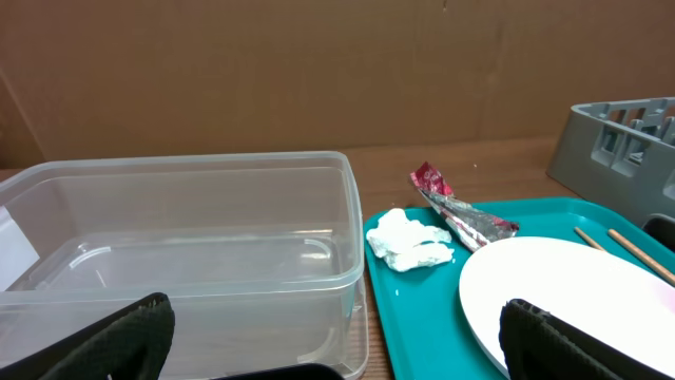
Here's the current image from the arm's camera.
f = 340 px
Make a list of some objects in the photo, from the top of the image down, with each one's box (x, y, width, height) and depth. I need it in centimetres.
gray plastic basket: [547, 97, 128, 129]; 41.2 cm
clear plastic container: [0, 152, 367, 227]; 36.2 cm
crumpled silver wrapper: [410, 163, 109, 89]; 36.6 cm
teal tray: [365, 198, 310, 182]; 27.8 cm
crumpled white tissue: [366, 208, 88, 64]; 34.4 cm
wooden chopstick: [608, 229, 67, 57]; 35.4 cm
white plate: [459, 238, 216, 139]; 29.3 cm

